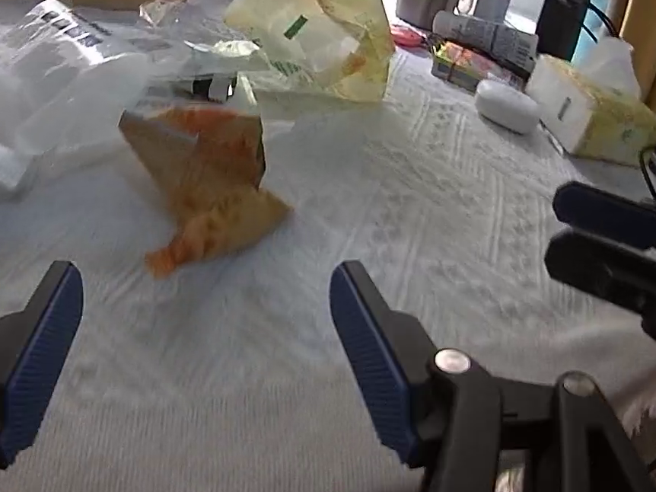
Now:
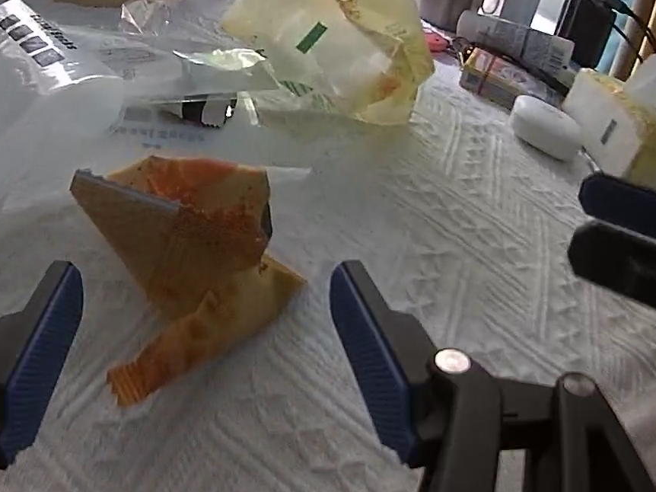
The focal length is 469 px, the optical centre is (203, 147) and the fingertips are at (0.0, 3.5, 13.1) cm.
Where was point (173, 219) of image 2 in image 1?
[193, 148]
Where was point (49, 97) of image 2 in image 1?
[91, 70]
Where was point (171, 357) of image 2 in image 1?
[193, 242]
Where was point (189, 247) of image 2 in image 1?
[204, 169]
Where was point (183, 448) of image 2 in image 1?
[202, 322]
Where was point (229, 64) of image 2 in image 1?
[230, 52]
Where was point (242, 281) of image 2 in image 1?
[244, 194]
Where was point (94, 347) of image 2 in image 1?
[131, 250]
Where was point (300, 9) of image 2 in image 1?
[286, 5]
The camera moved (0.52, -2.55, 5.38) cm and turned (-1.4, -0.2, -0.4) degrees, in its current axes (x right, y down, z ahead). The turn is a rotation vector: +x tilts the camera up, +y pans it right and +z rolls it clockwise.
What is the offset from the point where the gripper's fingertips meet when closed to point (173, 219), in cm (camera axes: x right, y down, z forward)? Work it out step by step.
Same point in image 1: (193, 148)
Lens distortion: small
Corrected for the turn = (193, 148) rotated by (1.4, 0.2, 0.4) degrees = (195, 136)
Disparity in y = 136 - 219 = -83 px
Pixels from centre = 136 - 147 = -11 px
Depth = (focal length * move down - pixels from centre * move ahead) / disparity = (469 * (-2.55) - (-11) * 5.38) / (-83) = (-1195.95 - (-59.18)) / (-83) = -1136.77 / (-83) = 13.7 cm
Right of the camera = (x - centre x) * depth / focal length = (173 - 203) * 13.7 / 469 = -0.9 cm
Down from the camera = (y - centre y) * depth / focal length = (219 - 147) * 13.7 / 469 = 2.1 cm
Offset = (right, down, depth) - fingertips = (-0.9, 2.1, 13.7) - (0.0, 3.5, 13.1) = (-0.9, -1.4, 0.6) cm
Between the fingers? maybe
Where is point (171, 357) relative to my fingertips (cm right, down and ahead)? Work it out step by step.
Same point in image 1: (193, 242)
Lens distortion: too large to triangulate
Depth by eye ≈ 11.8 cm
Right of the camera ≈ -0.9 cm
Down from the camera ≈ 5.7 cm
Offset = (right, down, depth) - fingertips = (-0.9, 5.7, 11.8) - (0.0, 3.5, 13.1) = (-0.9, 2.2, -1.3) cm
Between the fingers? no
